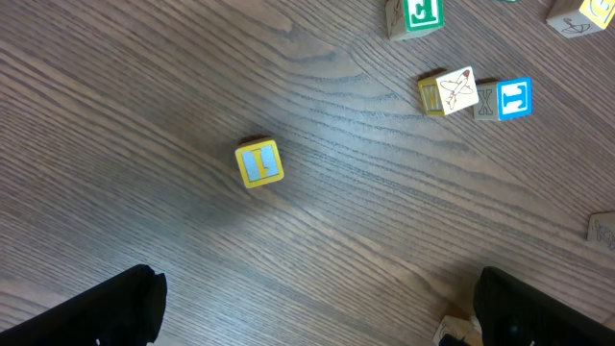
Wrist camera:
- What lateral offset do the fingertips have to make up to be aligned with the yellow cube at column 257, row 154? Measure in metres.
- Best guess: 0.037 metres to the left.
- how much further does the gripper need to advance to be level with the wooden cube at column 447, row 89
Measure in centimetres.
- About 17.0 centimetres.
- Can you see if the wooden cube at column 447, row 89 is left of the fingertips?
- no
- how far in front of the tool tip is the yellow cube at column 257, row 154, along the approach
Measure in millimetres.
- Approx. 136 millimetres.
